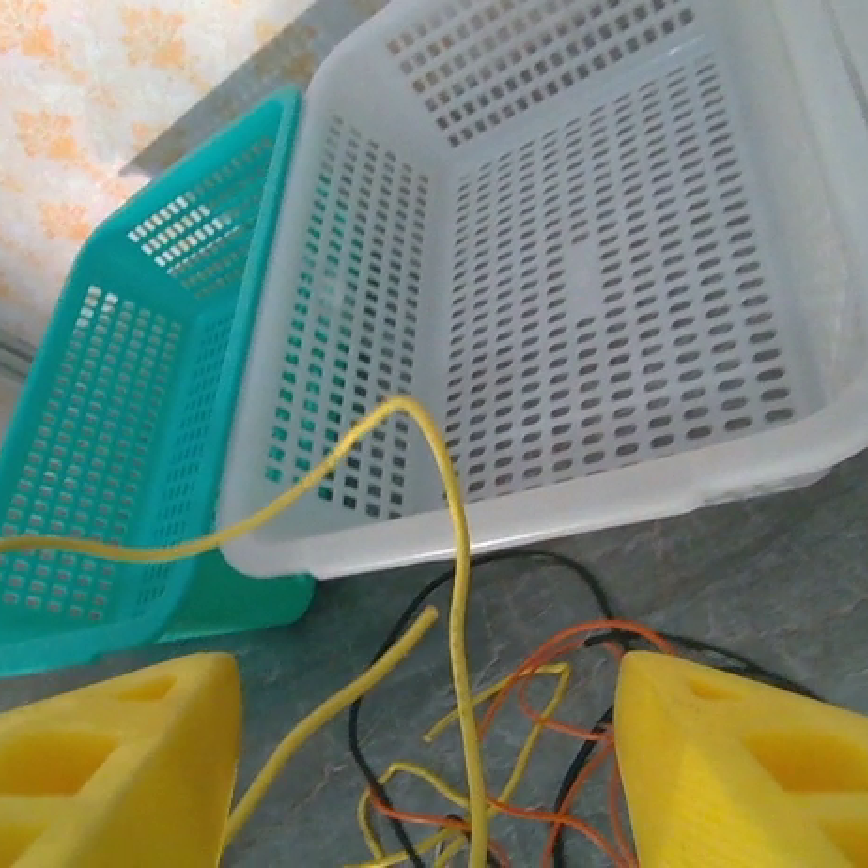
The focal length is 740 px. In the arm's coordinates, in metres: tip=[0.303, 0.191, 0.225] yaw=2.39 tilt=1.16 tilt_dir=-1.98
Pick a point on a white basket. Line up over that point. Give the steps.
White basket: at (592, 218)
Spot straight below the gripper: (831, 815)
Error right in the picture ≈ -0.036 m
Error up in the picture ≈ 0.288 m
Picture right, in the arm's axes = (cos(yaw), sin(yaw)) = (cos(2.39), sin(2.39)) = (-0.731, 0.683)
Picture up, in the arm's axes = (-sin(yaw), cos(yaw)) = (-0.683, -0.731)
Move = error right * picture right + error up * picture up = -0.036 * (-0.731, 0.683) + 0.288 * (-0.683, -0.731) = (-0.170, -0.235) m
Target = tip + move = (0.303, 0.191) + (-0.170, -0.235) = (0.133, -0.044) m
Length of the move = sqrt((-0.170)^2 + (-0.235)^2) = 0.290 m
Lined up already (within 0.02 m)? 0.290 >= 0.02, so no
